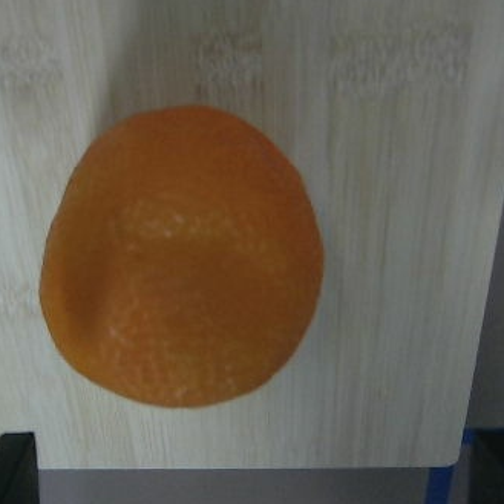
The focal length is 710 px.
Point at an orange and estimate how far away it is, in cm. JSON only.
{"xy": [183, 264], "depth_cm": 15.3}
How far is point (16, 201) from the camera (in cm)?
22.4
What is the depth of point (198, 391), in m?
0.163
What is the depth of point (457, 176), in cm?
21.3
